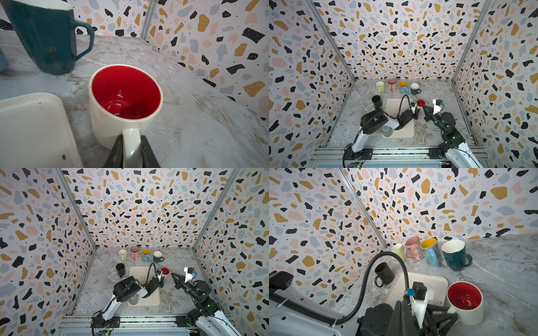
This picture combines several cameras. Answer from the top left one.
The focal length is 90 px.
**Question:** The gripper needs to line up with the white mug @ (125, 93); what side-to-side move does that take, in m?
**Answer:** It comes to 0.011 m left.

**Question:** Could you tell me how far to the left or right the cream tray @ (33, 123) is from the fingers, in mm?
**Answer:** Maybe 132 mm left.

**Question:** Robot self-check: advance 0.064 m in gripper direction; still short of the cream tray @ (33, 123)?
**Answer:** No

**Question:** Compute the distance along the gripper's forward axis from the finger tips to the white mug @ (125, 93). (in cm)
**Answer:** 7.6 cm from the fingertips.

